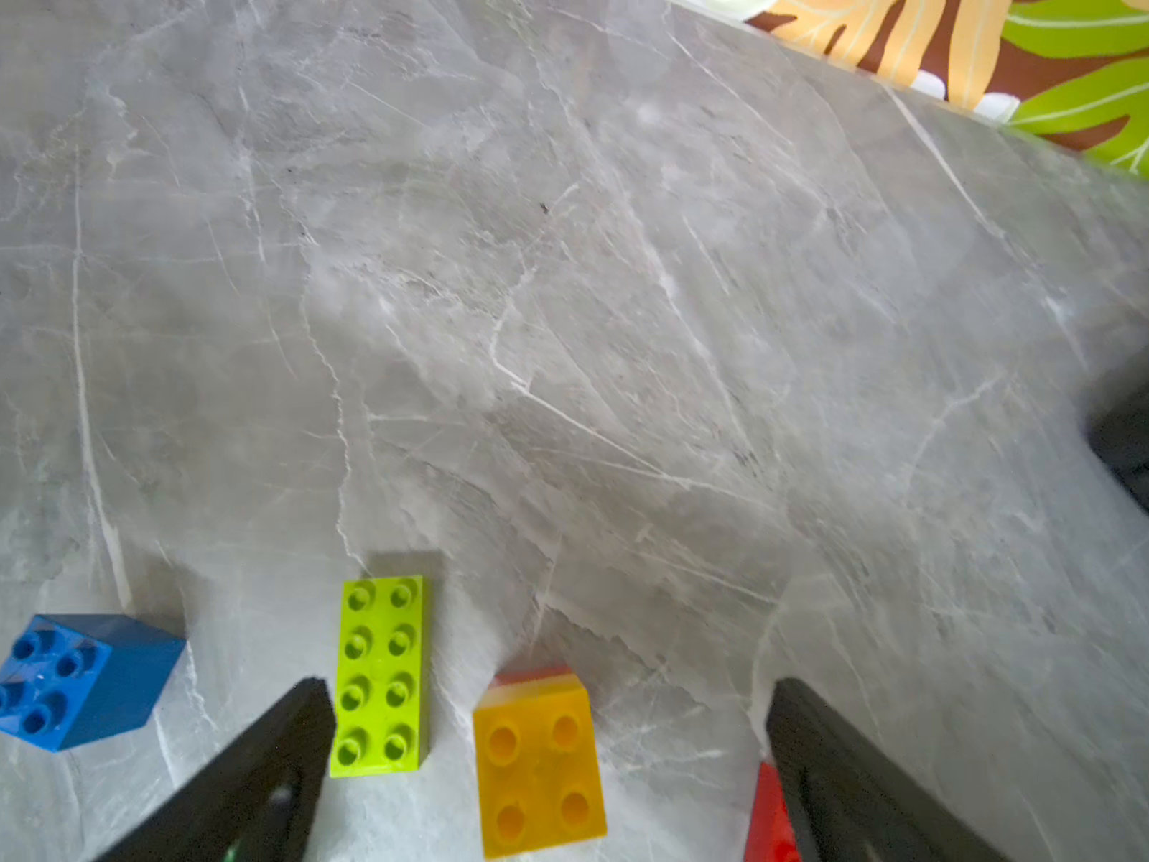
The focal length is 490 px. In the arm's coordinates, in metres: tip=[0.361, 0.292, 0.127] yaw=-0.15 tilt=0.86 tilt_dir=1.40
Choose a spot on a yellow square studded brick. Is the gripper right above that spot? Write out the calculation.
Yellow square studded brick: at (536, 768)
Spot straight below the gripper: (547, 690)
Error right in the picture ≈ -0.002 m
Error up in the picture ≈ -0.018 m
Picture right, in the arm's axes = (cos(yaw), sin(yaw)) = (cos(-0.15), sin(-0.15)) = (0.989, -0.149)
Picture up, in the arm's axes = (-sin(yaw), cos(yaw)) = (0.149, 0.989)
Move = error right × picture right + error up × picture up = -0.002 × (0.989, -0.149) + (-0.018) × (0.149, 0.989) = (-0.005, -0.018) m
Goal = tip + move = (0.361, 0.292) + (-0.005, -0.018) = (0.356, 0.274) m
Length of the move = √((-0.005)² + (-0.018)²) = 0.019 m
Lined up (within 0.02 m)? 0.019 < 0.02, so yes
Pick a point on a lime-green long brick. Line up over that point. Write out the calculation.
Lime-green long brick: at (381, 674)
Spot straight below the gripper: (547, 690)
Error right in the picture ≈ -0.061 m
Error up in the picture ≈ 0.000 m
Picture right, in the arm's axes = (cos(yaw), sin(yaw)) = (cos(-0.15), sin(-0.15)) = (0.989, -0.149)
Picture up, in the arm's axes = (-sin(yaw), cos(yaw)) = (0.149, 0.989)
Move = error right × picture right + error up × picture up = -0.061 × (0.989, -0.149) + 0.000 × (0.149, 0.989) = (-0.060, 0.009) m
Goal = tip + move = (0.361, 0.292) + (-0.060, 0.009) = (0.301, 0.301) m
Length of the move = √((-0.060)² + 0.009²) = 0.061 m
Lined up to begin with (within 0.02 m)? 0.061 ≥ 0.02, so no
